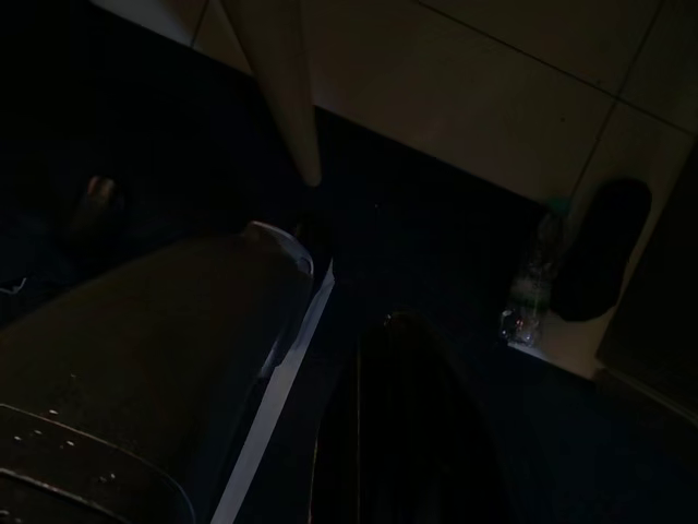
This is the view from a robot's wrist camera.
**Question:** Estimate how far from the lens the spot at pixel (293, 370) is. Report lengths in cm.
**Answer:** ~61.8 cm

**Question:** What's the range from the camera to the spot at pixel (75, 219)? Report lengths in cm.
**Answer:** ~59.8 cm

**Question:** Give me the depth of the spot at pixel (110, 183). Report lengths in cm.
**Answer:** ~59.7 cm

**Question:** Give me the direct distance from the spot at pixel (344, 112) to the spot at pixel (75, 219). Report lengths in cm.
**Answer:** ~39.4 cm

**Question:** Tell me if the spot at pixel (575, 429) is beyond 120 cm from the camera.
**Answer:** no

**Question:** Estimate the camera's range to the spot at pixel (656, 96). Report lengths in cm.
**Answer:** ~59.1 cm

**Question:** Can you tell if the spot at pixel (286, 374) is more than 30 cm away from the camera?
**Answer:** yes

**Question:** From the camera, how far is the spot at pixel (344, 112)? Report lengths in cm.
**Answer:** ~57.7 cm

